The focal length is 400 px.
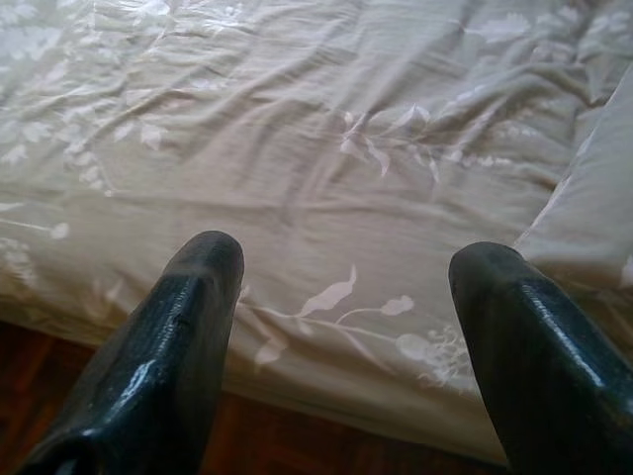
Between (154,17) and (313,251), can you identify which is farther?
(154,17)

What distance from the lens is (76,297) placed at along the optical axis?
1.426ft

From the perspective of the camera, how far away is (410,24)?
533mm

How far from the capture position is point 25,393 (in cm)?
81.4

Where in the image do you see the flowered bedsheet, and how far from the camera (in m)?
(326, 178), 0.444 m

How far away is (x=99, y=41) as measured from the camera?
1.853 feet

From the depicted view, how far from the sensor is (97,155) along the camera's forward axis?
483 mm

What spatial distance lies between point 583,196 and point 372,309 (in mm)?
202

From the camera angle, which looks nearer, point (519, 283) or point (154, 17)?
point (519, 283)

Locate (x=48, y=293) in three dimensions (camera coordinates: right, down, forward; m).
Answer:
(-0.304, 0.064, 0.441)

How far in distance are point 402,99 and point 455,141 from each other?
3.32 inches

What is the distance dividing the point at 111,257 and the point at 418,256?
32.9cm

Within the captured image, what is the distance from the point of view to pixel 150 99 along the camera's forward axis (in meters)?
0.511

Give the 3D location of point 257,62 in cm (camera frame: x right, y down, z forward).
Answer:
(-8.2, -23.0, 52.3)

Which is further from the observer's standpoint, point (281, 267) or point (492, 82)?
point (492, 82)

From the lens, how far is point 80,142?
49.2 centimetres

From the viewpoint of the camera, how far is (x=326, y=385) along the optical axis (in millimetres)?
382

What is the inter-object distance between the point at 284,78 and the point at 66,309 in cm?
37.9
